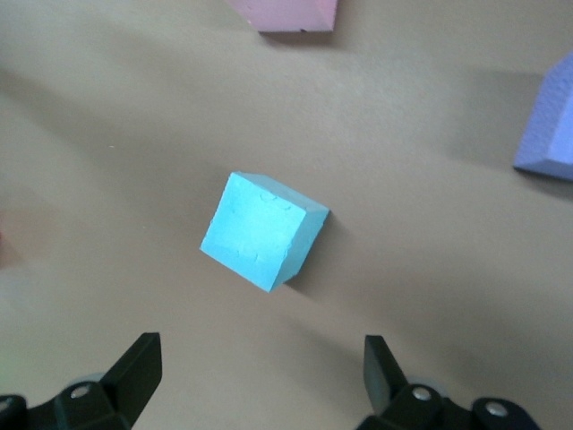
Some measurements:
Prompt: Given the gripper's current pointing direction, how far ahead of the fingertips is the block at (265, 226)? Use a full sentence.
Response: Along where the gripper points, the separation between its tips and the block at (265, 226) is 7.0 centimetres.

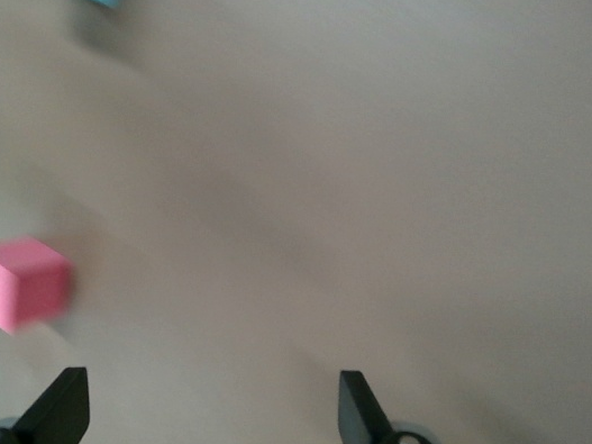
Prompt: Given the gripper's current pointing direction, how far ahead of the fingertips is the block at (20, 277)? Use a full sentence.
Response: Along where the gripper points, the separation between its tips and the block at (20, 277) is 21.3 centimetres.

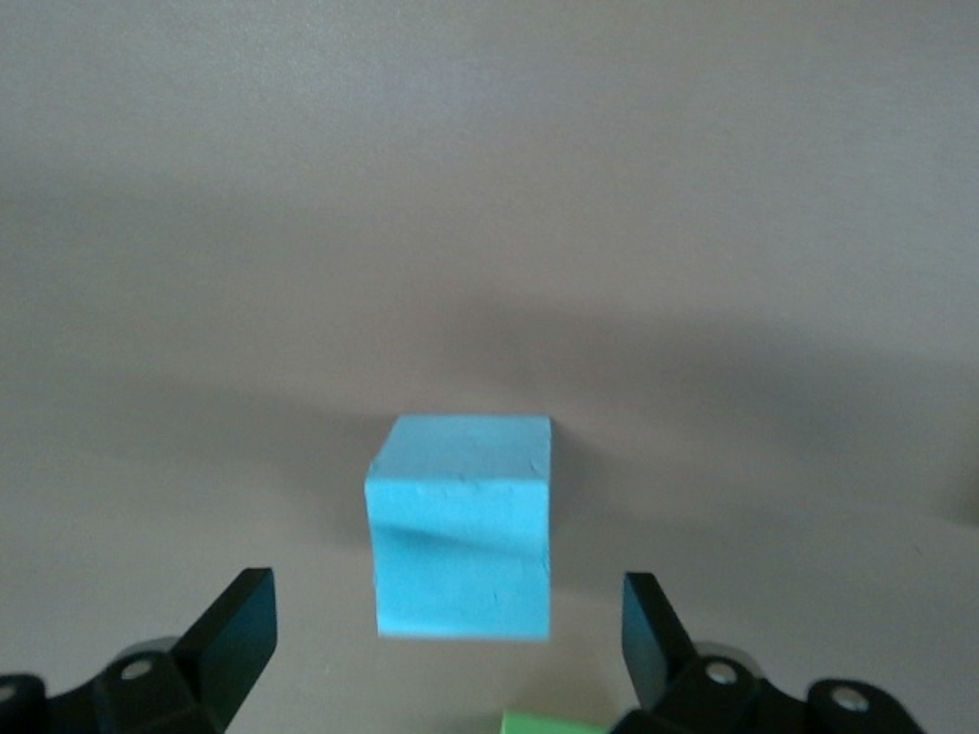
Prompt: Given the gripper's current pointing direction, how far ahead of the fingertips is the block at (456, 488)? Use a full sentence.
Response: Along where the gripper points, the separation between its tips and the block at (456, 488) is 1.9 centimetres.

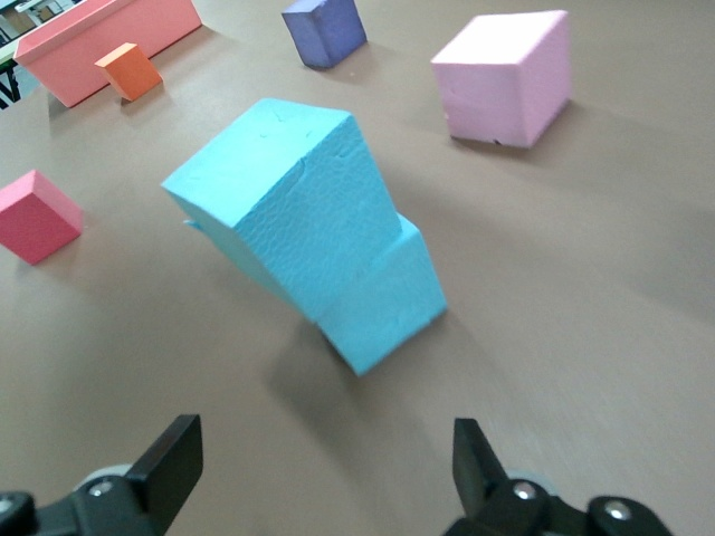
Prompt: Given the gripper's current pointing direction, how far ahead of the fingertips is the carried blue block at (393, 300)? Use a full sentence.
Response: Along where the gripper points, the separation between its tips and the carried blue block at (393, 300) is 5.1 centimetres.

